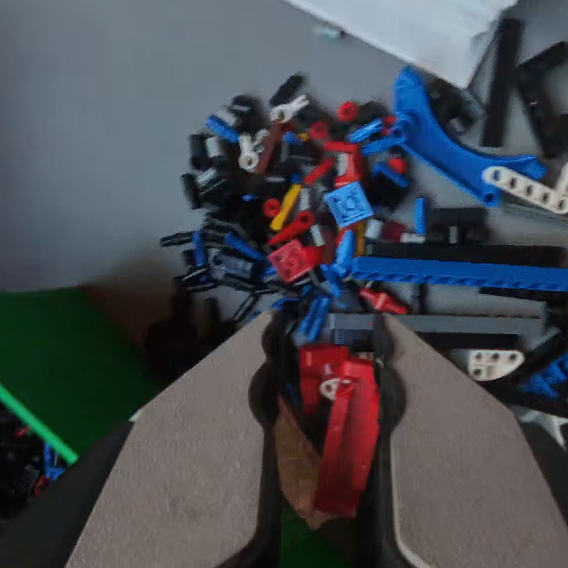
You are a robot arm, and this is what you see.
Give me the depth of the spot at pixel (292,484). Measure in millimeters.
273
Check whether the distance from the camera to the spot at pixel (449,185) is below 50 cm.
yep
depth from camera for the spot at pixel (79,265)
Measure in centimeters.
28.9
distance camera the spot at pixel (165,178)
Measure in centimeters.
27.2
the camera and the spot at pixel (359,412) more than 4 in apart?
yep
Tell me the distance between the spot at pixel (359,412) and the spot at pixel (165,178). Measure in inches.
5.7
